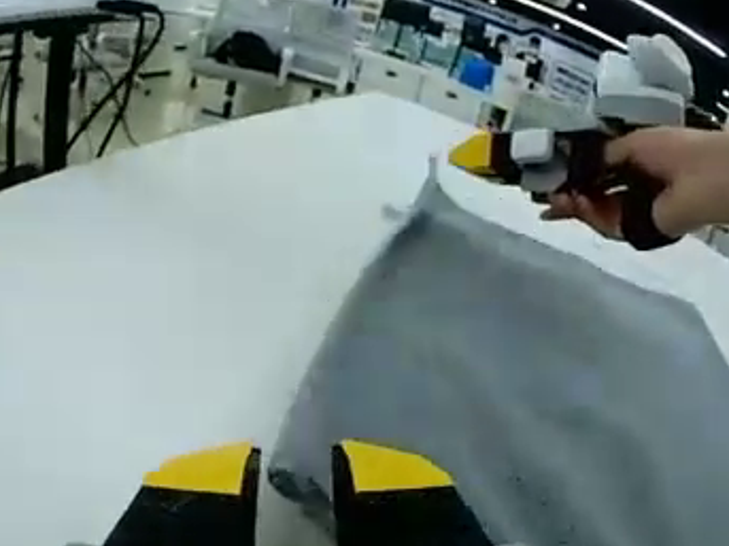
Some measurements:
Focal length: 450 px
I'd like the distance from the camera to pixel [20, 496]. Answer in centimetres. Close to 9.5 cm.
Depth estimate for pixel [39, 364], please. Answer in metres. Depth: 0.138 m.
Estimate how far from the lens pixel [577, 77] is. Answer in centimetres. I'd estimate 547.0 cm.
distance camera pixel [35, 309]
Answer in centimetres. Looks like 15.8 cm.
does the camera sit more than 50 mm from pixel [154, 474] yes
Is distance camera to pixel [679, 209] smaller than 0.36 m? yes
